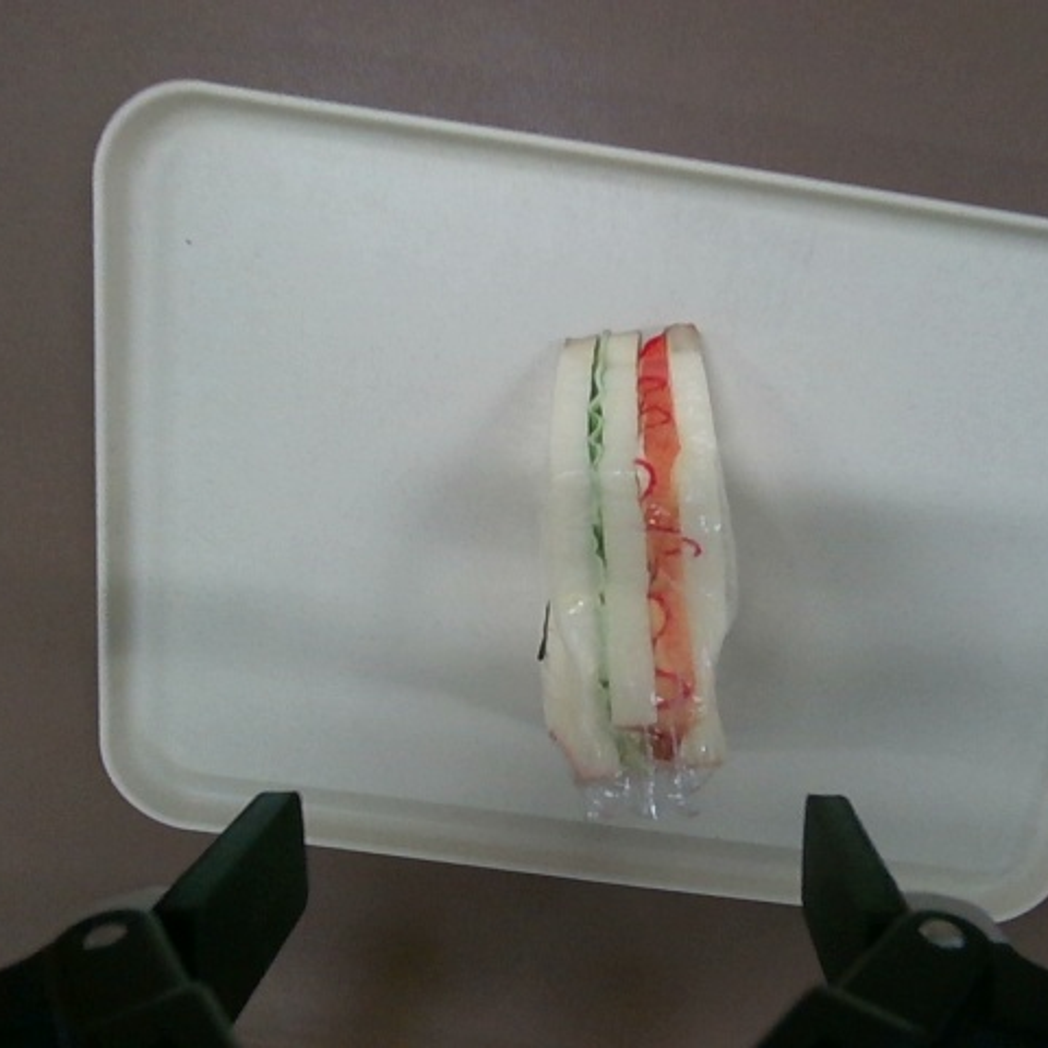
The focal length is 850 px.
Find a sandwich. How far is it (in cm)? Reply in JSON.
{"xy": [638, 557], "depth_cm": 23.1}
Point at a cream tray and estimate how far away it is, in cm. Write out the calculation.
Pixel: (313, 439)
Edge pixels: (566, 876), (680, 160)
Span in pixels = √((680 - 566)² + (876 - 160)²) = 725 px
Real span ≈ 27.0 cm
Distance from the camera = focal length · real span / span in pixels = 850 · 27.0 / 725 = 31.7 cm
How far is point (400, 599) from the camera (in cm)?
31.3
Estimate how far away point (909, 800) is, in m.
0.335
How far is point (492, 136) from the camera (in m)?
0.270
